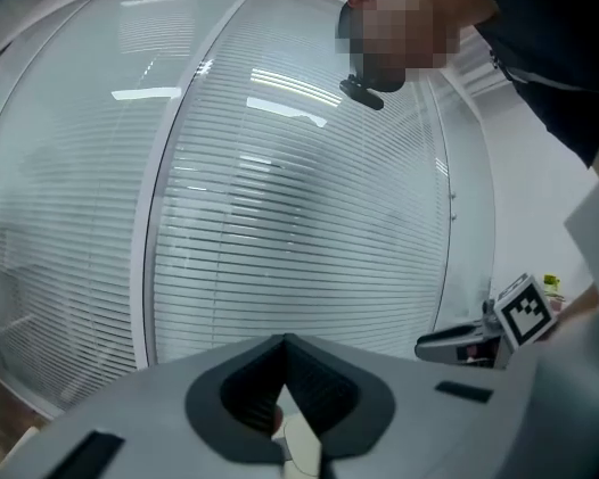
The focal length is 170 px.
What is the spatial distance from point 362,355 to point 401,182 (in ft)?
1.870

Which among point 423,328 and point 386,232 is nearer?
point 386,232

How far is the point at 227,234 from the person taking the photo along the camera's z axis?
32.2cm

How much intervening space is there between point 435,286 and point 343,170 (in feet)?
2.005

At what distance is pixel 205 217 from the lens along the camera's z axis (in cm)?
30.5

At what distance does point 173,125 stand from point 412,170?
2.260 feet

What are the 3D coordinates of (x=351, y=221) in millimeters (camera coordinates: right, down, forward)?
(130, -46, 428)

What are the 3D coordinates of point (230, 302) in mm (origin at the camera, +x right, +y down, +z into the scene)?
(-143, 131, 326)

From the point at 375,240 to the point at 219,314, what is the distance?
1.417 ft

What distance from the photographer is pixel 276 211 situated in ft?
1.176

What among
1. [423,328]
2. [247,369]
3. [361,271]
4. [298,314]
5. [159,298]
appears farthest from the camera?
[423,328]

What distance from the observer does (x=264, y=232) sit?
0.351 m

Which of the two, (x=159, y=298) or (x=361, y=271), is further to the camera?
(x=361, y=271)

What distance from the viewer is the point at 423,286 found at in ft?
1.856

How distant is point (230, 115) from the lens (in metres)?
0.311

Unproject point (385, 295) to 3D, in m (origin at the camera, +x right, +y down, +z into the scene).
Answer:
(0.264, 0.164, 0.482)

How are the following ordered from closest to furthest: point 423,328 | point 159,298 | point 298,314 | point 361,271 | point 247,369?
point 247,369 < point 159,298 < point 298,314 < point 361,271 < point 423,328

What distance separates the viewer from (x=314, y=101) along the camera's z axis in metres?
0.385

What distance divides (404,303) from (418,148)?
1.839ft

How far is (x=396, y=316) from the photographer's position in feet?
1.681

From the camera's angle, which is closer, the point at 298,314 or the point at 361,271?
the point at 298,314

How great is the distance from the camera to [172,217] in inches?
10.97

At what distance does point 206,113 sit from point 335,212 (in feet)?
1.189
